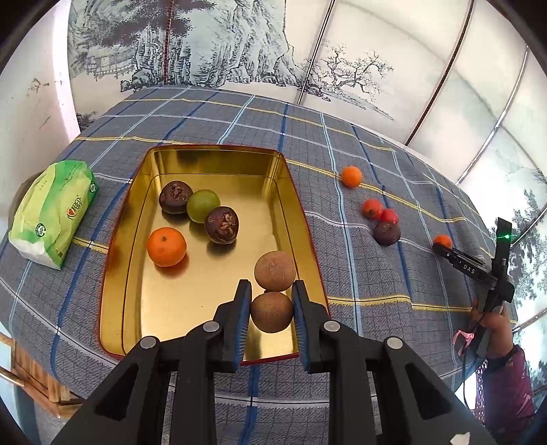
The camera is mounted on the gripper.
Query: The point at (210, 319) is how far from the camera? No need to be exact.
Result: 17 cm
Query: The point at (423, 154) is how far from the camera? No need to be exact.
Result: 73 cm
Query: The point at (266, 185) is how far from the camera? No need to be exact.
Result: 29 cm
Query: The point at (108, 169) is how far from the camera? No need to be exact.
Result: 24 cm
